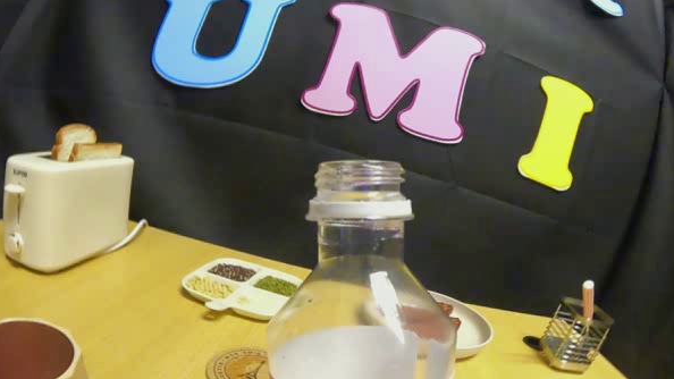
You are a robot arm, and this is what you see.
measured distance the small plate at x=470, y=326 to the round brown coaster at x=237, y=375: 35cm.
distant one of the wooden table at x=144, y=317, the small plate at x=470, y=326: The small plate.
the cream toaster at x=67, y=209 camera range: 42cm.
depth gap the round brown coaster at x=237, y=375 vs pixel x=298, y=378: 18cm.
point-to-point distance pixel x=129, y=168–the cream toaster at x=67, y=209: 17cm.
